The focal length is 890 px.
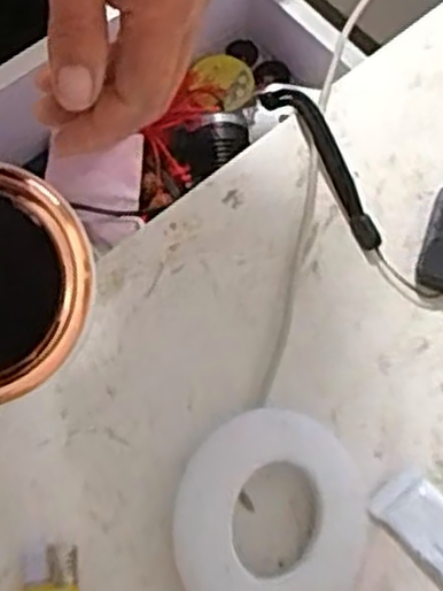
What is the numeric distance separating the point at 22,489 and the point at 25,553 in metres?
0.026

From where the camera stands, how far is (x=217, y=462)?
1.305ft

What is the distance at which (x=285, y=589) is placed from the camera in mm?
387

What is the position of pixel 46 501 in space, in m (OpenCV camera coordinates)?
(-0.078, 0.089, 0.405)

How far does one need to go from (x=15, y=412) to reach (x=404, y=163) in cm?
23.6

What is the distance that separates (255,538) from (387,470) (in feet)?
0.216

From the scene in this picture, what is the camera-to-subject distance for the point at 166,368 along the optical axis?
42.9cm

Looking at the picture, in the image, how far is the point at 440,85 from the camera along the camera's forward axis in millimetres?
495

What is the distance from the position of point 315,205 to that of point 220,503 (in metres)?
0.158

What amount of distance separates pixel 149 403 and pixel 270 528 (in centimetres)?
7.4

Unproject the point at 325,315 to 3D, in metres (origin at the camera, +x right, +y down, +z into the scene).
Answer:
(0.050, 0.008, 0.447)

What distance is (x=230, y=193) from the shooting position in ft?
1.512

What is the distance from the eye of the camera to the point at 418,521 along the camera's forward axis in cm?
41.4

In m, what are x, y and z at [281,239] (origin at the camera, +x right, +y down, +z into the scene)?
(0.030, -0.029, 0.455)

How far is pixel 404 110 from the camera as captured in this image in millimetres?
490

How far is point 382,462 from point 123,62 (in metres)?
0.224

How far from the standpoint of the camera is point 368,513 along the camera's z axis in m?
0.419

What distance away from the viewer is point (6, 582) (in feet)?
1.289
